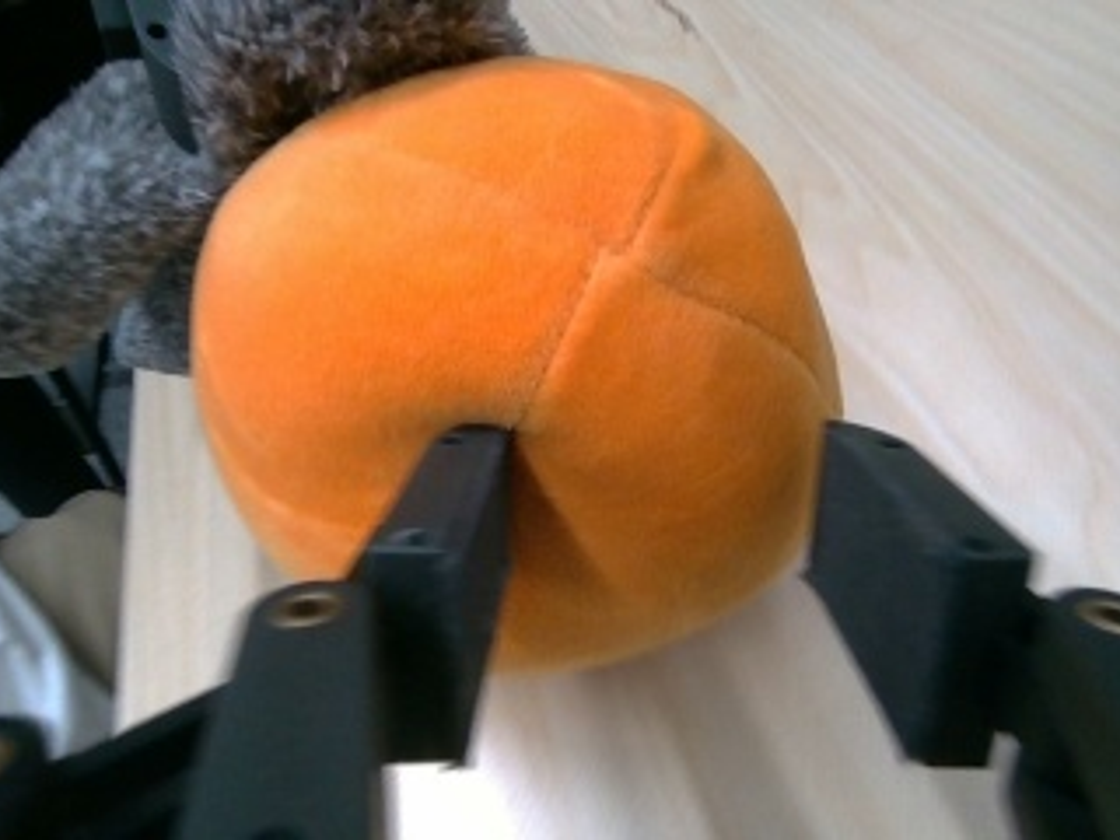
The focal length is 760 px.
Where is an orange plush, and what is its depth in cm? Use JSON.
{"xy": [502, 250], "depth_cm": 9.1}
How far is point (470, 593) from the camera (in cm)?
7.5
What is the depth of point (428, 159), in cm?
11.2
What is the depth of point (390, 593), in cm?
7.0
